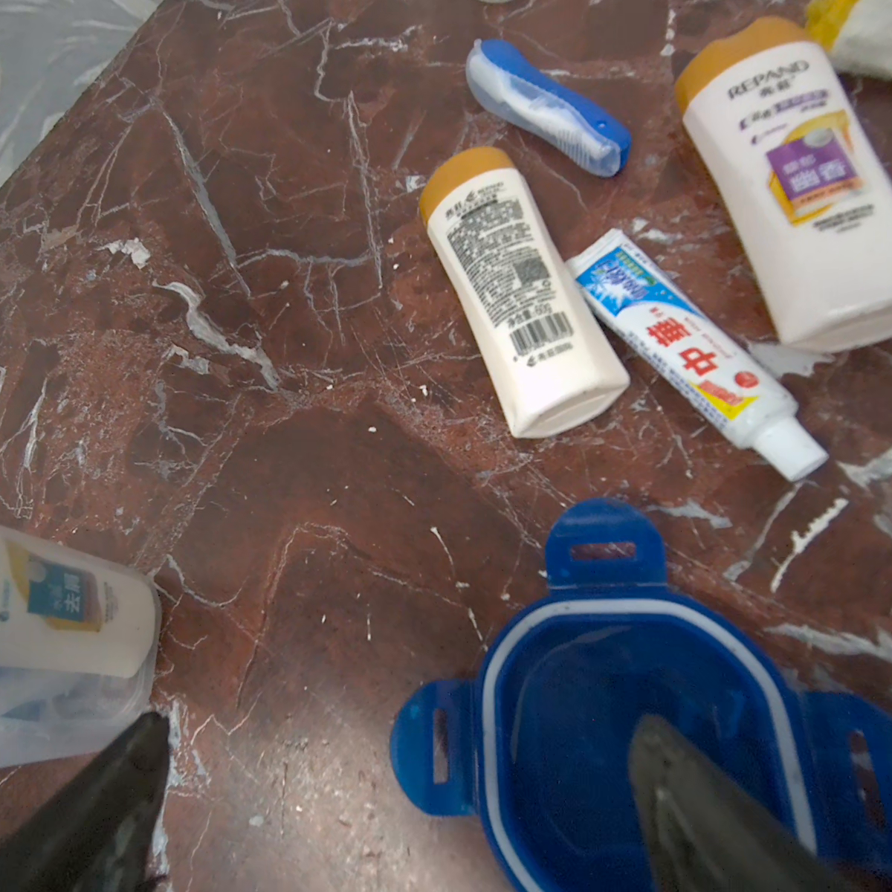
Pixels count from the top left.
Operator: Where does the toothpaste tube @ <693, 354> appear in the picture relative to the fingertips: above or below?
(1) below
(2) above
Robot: (2) above
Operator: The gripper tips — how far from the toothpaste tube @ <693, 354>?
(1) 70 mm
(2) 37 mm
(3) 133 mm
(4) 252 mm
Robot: (3) 133 mm
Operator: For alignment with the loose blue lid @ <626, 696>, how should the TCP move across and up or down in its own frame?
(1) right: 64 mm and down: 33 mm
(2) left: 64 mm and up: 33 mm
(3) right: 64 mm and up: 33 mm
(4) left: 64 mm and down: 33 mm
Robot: (1) right: 64 mm and down: 33 mm
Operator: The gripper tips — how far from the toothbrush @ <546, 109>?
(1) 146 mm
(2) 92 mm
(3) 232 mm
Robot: (3) 232 mm
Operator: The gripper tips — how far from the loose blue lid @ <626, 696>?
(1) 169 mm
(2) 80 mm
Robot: (2) 80 mm
